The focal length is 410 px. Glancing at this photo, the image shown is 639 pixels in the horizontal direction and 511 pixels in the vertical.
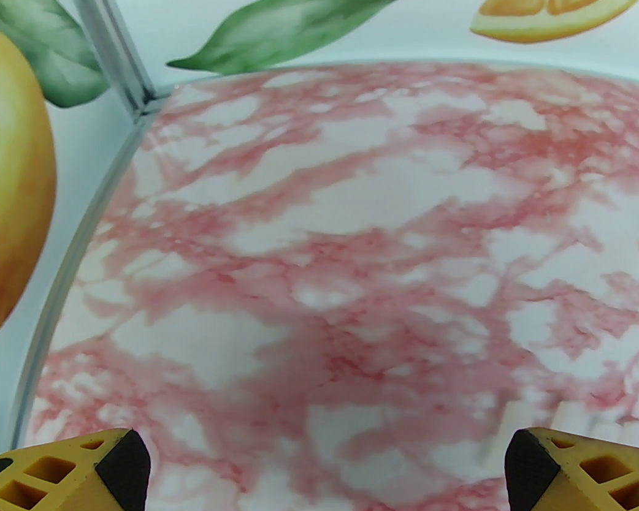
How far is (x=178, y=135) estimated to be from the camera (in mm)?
345

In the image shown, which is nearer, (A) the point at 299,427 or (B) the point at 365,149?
(A) the point at 299,427

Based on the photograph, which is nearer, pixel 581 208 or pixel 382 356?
pixel 382 356

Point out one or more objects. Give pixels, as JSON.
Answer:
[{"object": "pen caps", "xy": [610, 434]}]

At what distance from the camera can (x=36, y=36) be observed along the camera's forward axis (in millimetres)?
279

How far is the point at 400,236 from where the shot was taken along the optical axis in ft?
0.797

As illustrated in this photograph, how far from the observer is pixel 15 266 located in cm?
29.3

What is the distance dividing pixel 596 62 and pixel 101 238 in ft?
1.671

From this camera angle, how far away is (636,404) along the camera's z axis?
0.512 feet

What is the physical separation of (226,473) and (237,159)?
8.78 inches

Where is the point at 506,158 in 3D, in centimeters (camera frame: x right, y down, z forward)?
(13.1, -6.8, 26.5)

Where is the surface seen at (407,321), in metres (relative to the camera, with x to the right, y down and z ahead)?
(0.046, 0.034, 0.212)

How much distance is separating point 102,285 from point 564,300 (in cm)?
29.5

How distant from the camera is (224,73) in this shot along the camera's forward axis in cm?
42.4

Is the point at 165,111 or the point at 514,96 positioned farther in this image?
the point at 165,111

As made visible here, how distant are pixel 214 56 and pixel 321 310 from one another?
0.330 metres

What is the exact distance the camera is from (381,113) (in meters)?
0.313

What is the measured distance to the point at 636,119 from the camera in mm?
271
